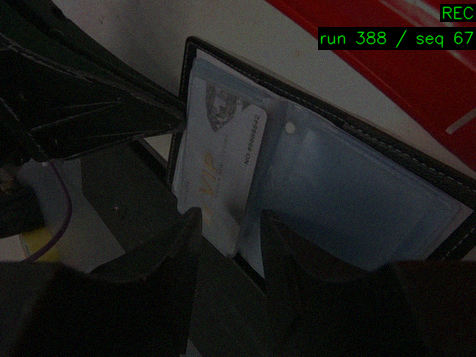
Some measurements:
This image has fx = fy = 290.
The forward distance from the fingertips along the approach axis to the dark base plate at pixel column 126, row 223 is 75 mm.
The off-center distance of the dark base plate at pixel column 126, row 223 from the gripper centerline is 109 mm left.
